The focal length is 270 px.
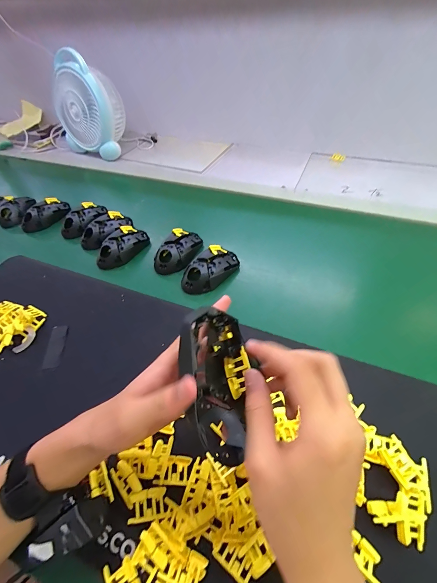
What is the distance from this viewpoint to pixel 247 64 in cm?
84.3

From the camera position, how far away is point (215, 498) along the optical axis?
0.26m

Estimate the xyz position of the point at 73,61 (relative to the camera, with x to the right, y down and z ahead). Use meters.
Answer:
(-0.370, -0.586, 0.680)

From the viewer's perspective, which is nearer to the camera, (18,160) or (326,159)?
(326,159)

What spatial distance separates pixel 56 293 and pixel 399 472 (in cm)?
53.4

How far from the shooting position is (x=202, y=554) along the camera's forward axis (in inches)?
9.72

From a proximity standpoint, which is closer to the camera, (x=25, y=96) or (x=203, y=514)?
(x=203, y=514)

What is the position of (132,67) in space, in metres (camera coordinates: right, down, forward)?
(-0.235, -0.611, 0.729)

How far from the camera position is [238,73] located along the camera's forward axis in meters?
0.87

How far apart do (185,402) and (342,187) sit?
669 millimetres

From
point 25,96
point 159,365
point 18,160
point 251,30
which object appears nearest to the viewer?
point 159,365

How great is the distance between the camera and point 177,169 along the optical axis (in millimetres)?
810

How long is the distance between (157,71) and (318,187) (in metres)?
0.59

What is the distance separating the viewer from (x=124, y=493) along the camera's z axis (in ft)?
0.92

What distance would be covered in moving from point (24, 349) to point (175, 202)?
445mm

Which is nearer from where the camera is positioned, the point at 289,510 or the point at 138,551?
the point at 289,510

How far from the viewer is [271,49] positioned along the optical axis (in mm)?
774

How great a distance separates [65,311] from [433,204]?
0.80 m

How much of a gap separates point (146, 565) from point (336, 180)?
0.79 meters

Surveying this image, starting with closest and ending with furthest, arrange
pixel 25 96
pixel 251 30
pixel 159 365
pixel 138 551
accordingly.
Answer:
pixel 159 365
pixel 138 551
pixel 251 30
pixel 25 96

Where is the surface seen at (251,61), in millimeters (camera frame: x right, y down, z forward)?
(101, -714, 828)

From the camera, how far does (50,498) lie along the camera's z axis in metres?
0.24

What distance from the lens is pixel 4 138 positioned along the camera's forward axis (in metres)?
0.94
